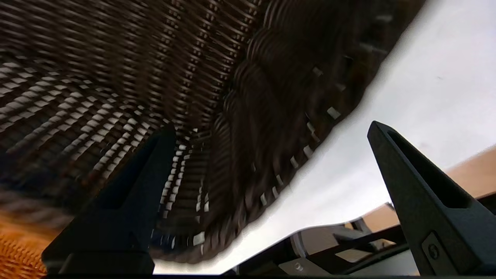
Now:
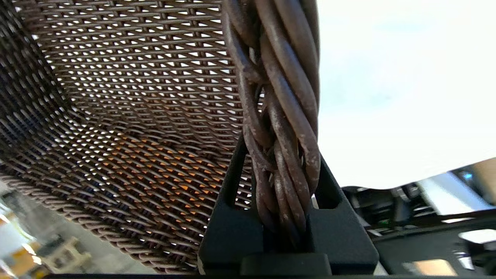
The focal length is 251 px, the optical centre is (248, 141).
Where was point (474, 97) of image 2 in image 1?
[432, 78]
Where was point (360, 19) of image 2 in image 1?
out of view
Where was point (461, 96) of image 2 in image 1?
[418, 80]
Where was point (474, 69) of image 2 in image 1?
[428, 44]
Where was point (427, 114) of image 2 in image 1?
[382, 111]
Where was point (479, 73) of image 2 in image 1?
[434, 47]
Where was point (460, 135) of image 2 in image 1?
[422, 127]
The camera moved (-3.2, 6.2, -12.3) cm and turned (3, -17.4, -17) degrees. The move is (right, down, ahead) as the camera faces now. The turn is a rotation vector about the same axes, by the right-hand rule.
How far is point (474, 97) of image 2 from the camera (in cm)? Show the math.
In image 1: (432, 78)
Lens distortion: small
Without the rotation = (432, 78) rotated by (-3, 17.4, 17) degrees = (600, 162)
Parallax in x = 600 − 474 = 126 px
Pixels from centre = 600 − 248 = 352 px
Depth = (focal length × move right − pixels from centre × move ahead) ÷ parallax = (251 × (-3.2) − 352 × (-12.3)) ÷ 126 = (-803.2 − (-4329.6)) ÷ 126 = 3526.4 ÷ 126 = 28.0 cm
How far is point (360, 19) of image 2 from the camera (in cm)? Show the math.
In image 1: out of view, so can't triangulate
Estimated depth ≈ 30.3 cm
